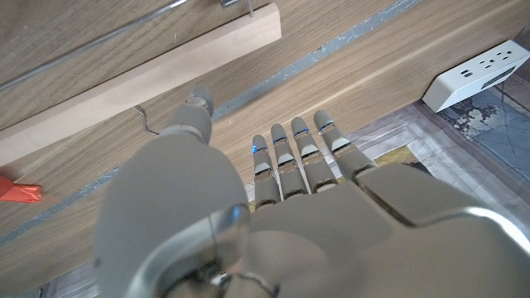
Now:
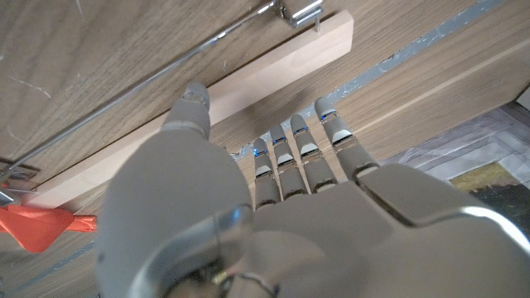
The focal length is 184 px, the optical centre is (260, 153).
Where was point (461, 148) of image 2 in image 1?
[384, 135]
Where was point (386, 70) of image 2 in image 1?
[317, 60]
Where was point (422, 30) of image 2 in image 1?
[340, 29]
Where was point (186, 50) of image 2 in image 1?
[138, 18]
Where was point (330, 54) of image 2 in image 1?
[265, 38]
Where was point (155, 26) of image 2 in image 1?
out of view
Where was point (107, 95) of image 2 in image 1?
[56, 51]
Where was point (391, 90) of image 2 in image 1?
[324, 78]
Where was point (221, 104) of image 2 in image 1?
[172, 72]
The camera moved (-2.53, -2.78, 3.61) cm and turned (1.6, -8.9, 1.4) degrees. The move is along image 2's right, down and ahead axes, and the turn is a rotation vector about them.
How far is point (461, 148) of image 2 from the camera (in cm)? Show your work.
Match in image 1: (384, 135)
Lens distortion: small
Without the rotation = (384, 135) rotated by (-1.6, 8.9, -1.4) degrees = (430, 134)
Disparity in x = 430 - 461 = -31 px
Pixels from centre = 430 - 260 = 170 px
Depth = (focal length × move right - pixels from centre × move ahead) / disparity = (184 × (-2.53) - 170 × 3.61) / (-31) = (-465.52 - 613.7) / (-31) = -1079.22 / (-31) = 34.8 cm
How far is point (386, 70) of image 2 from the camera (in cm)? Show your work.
Match in image 1: (317, 60)
Lens distortion: small, but non-square pixels can throw off triangulation
Depth by eye ≈ 20.2 cm
